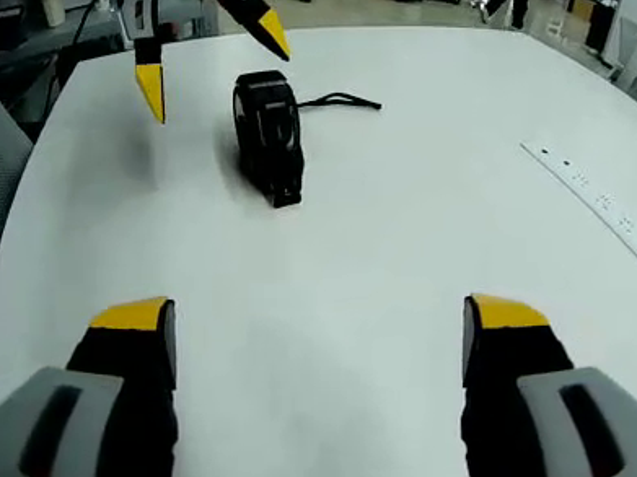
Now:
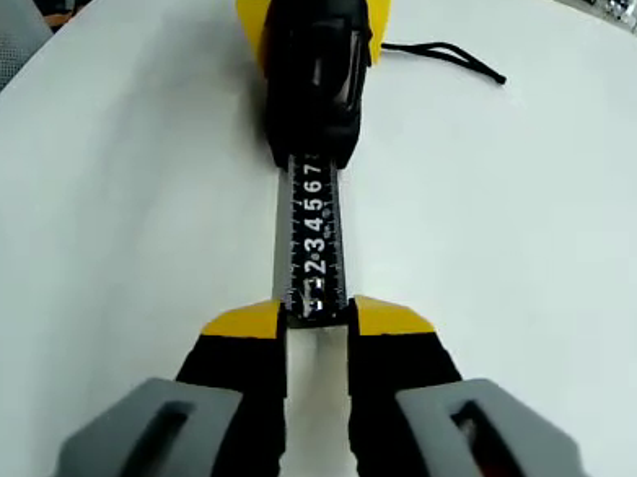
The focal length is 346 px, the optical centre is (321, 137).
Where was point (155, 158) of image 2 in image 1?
[182, 211]
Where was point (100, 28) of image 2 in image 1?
[77, 133]
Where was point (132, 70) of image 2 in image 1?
[128, 161]
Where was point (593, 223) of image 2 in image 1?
[464, 174]
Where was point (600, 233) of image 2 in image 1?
[471, 178]
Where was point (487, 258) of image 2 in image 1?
[398, 208]
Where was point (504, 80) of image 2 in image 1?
[380, 106]
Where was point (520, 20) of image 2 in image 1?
[385, 54]
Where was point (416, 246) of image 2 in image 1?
[355, 213]
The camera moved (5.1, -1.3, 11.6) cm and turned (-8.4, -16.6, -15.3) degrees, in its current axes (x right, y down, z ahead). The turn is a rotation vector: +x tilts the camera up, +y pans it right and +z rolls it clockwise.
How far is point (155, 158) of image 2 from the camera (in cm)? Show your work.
Same point in image 1: (182, 211)
Lens distortion: too large to triangulate
Estimated depth ≈ 17.5 cm
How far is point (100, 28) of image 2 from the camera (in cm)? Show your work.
Same point in image 1: (77, 133)
Lens distortion: too large to triangulate
Estimated depth ≈ 27.4 cm
